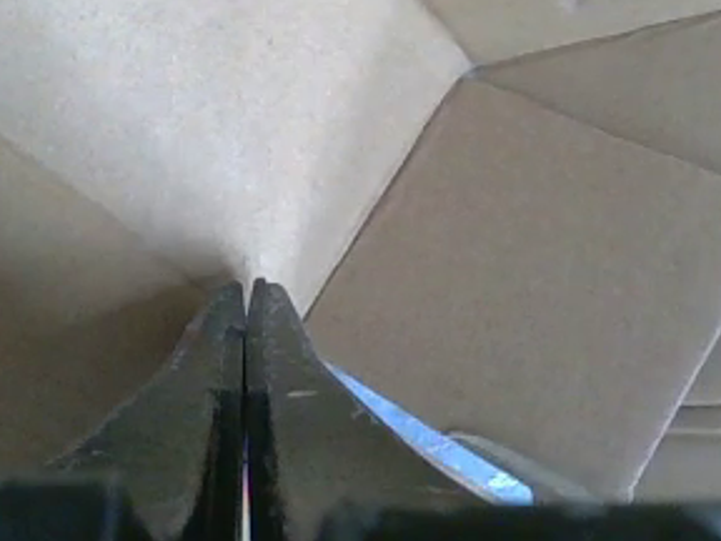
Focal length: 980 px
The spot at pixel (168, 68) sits 5.5 in from the camera.
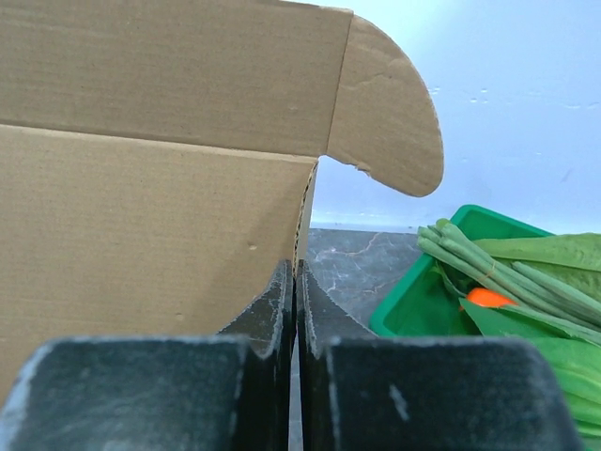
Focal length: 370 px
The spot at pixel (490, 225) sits 17.3 in from the camera.
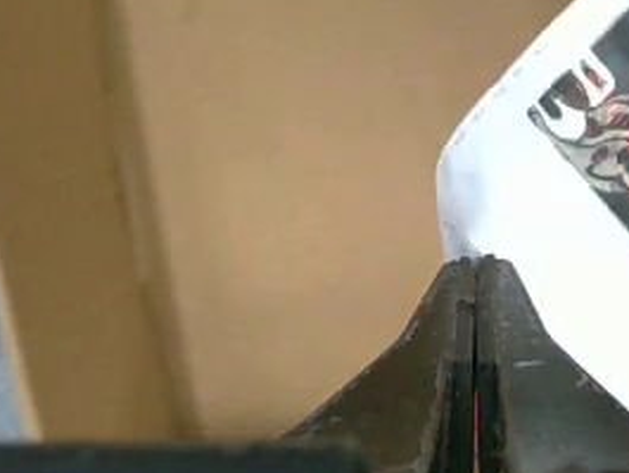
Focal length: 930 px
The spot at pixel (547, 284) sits 6.4 in from the camera.
